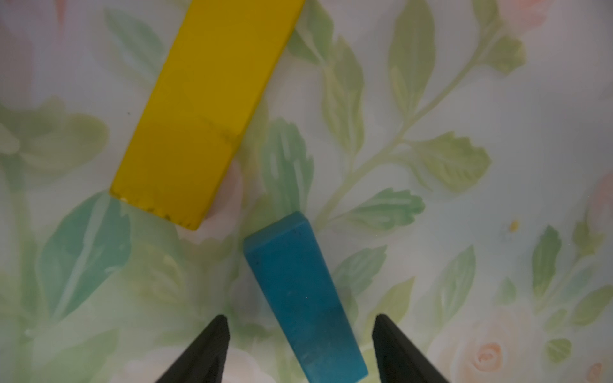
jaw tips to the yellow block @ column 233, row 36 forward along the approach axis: 0.9 in
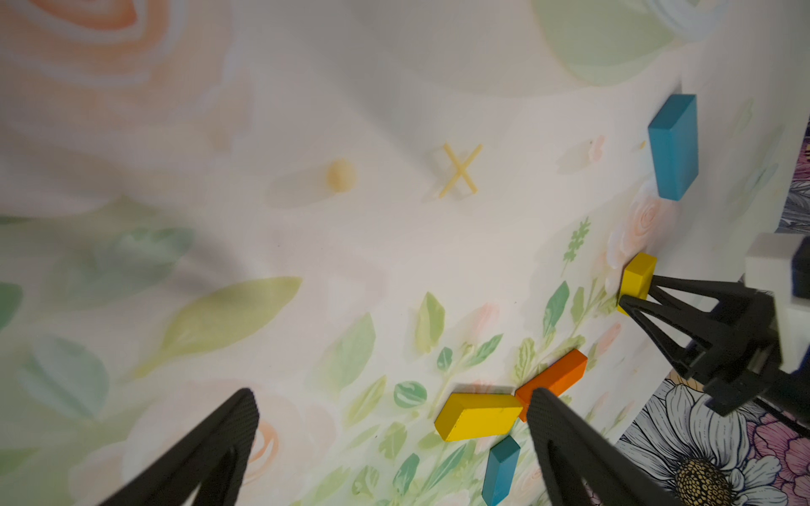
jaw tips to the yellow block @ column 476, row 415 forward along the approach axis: 3.1 in
